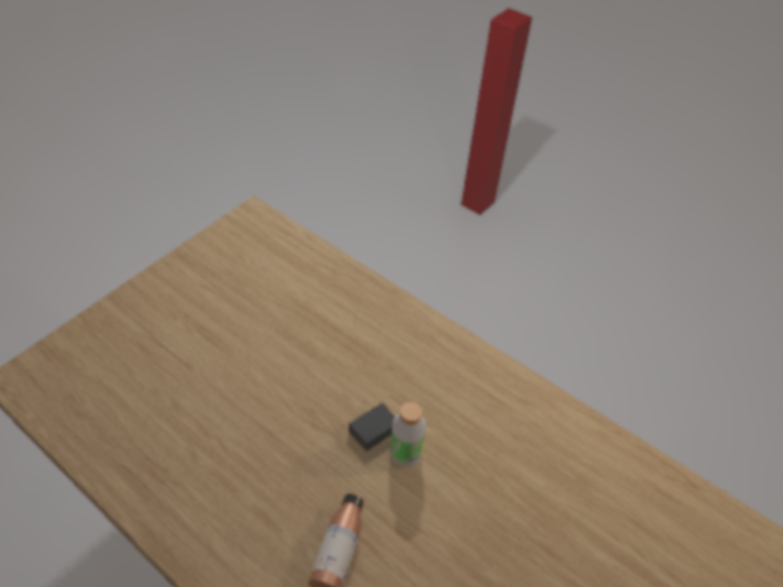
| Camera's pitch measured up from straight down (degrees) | 43° |
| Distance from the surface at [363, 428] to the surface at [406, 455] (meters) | 0.08 m |
